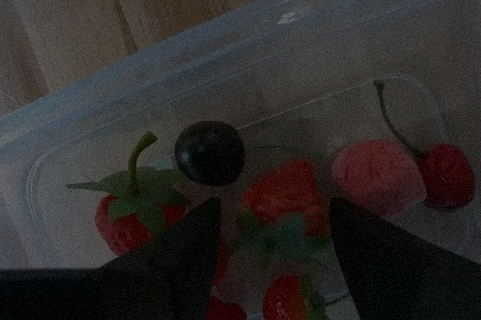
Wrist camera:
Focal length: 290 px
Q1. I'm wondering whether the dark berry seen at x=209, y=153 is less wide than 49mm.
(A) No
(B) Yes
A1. B

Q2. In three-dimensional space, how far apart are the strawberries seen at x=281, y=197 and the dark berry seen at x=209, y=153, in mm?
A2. 29mm

